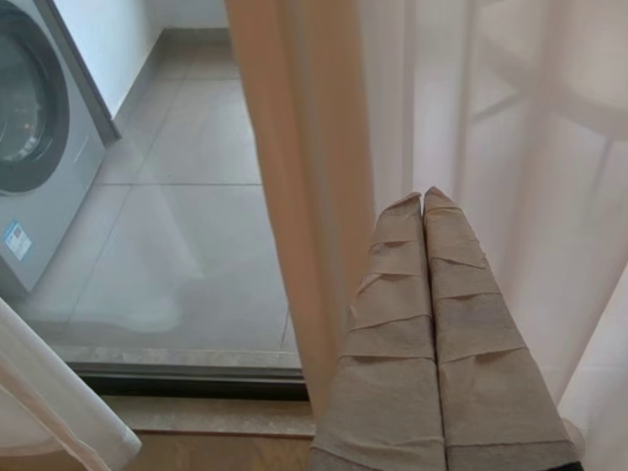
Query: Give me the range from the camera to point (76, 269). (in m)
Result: 1.62 meters, roughly.
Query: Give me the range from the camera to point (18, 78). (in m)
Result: Approximately 1.46 meters.
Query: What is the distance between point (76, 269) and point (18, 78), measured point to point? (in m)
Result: Just about 0.52 meters.
